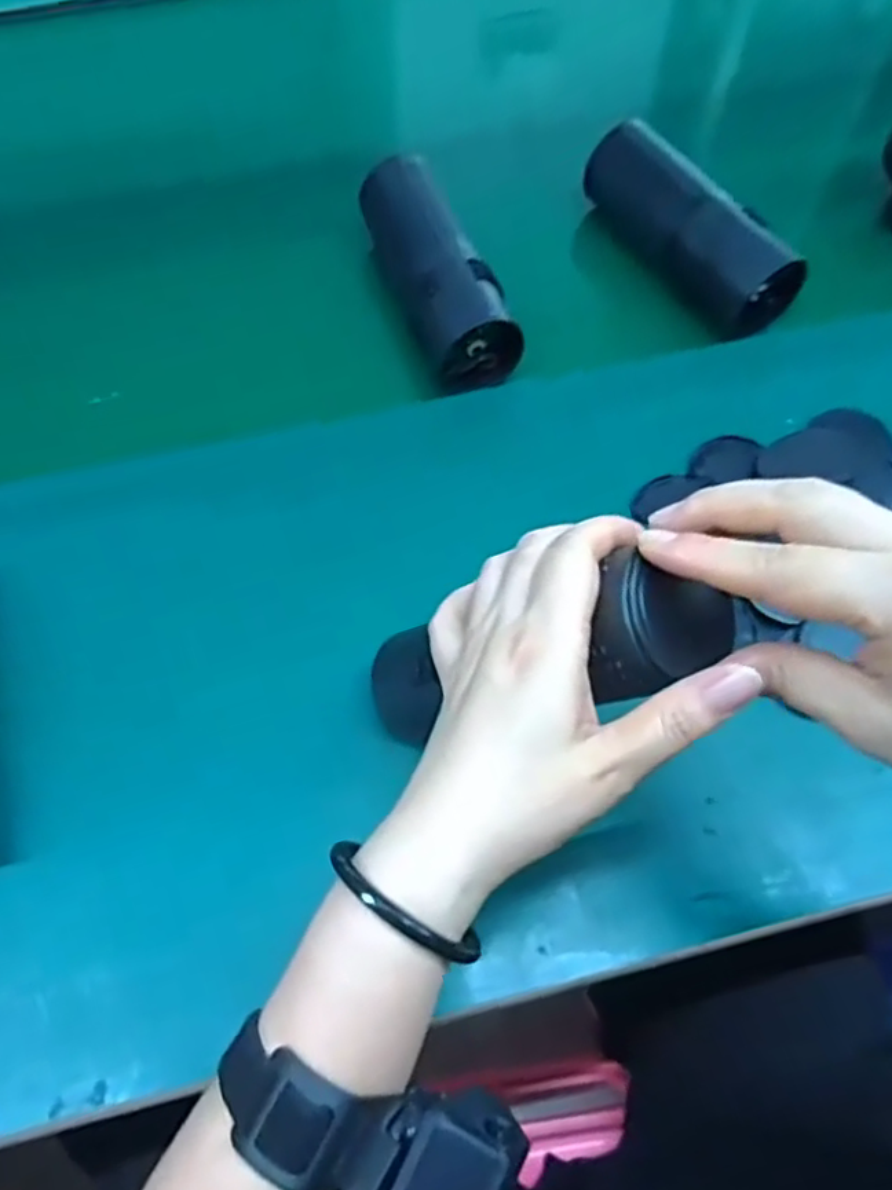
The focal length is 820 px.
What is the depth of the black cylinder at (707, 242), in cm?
53.4
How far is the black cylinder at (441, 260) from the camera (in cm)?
52.7
